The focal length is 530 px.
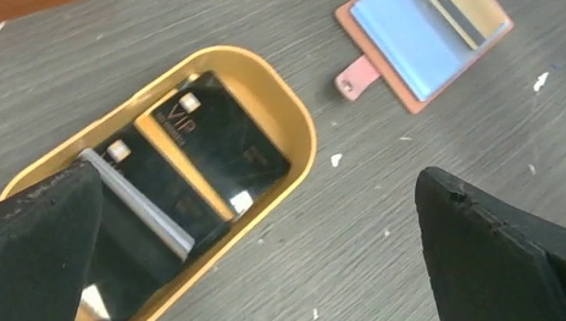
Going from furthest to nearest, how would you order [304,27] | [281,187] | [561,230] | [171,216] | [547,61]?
[547,61] > [304,27] > [281,187] > [171,216] > [561,230]

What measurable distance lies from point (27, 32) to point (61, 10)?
0.089ft

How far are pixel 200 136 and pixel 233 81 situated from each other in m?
0.045

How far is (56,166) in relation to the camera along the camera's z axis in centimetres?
29.2

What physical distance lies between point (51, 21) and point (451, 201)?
299mm

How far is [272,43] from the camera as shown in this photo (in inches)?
15.32

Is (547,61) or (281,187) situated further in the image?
(547,61)

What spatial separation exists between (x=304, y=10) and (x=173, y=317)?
24.3 centimetres

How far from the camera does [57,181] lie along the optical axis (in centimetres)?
12.6

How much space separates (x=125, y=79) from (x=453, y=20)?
0.923 feet

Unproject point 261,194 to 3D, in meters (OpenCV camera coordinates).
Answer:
(-0.014, 0.021, 0.340)

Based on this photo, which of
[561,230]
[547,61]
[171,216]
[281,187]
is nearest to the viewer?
[561,230]

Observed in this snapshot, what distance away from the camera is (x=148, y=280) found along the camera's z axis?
0.297 meters

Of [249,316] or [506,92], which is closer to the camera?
[249,316]

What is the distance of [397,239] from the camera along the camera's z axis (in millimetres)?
383

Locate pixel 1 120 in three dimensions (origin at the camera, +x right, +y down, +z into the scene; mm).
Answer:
(-167, -24, 306)

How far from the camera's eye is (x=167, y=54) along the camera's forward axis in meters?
0.356

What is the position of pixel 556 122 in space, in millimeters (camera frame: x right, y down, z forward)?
(244, -34, 475)

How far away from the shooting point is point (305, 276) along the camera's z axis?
0.351 m

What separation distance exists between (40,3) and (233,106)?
14.0 centimetres

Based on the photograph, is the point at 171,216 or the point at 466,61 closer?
the point at 171,216

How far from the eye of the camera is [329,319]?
0.350 metres

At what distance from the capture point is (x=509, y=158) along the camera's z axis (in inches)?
17.46
